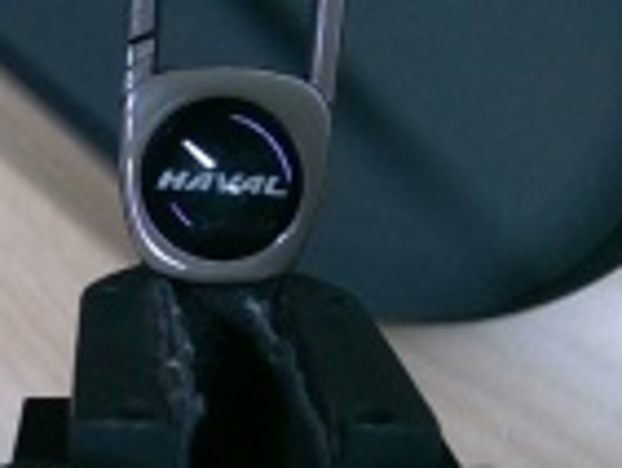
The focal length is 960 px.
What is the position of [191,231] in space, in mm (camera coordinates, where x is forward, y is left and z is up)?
(86, 11, 0)

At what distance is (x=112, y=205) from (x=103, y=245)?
1.0cm

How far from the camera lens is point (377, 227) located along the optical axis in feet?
0.83

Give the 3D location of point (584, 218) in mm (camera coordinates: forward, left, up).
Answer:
(262, -68, 3)

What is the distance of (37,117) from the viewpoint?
0.791 ft

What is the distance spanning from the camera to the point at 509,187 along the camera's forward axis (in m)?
0.26

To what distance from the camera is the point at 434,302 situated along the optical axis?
0.25 meters

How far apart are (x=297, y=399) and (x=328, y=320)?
0.01 metres

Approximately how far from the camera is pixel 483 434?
25.1 centimetres

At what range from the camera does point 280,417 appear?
0.09 metres

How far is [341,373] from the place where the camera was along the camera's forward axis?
0.08 m

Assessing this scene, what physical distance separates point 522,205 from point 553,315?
1.15 inches

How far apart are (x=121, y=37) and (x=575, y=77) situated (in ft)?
0.38

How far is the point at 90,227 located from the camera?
0.24 meters

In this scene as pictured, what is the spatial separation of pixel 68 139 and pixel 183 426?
6.84 inches

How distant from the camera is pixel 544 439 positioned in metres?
0.25

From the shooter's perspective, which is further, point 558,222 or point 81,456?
point 558,222

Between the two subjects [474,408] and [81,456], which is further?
[474,408]

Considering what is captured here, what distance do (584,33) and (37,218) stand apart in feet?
0.49

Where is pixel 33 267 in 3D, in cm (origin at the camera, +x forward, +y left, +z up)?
(23.7, 7.1, -0.8)
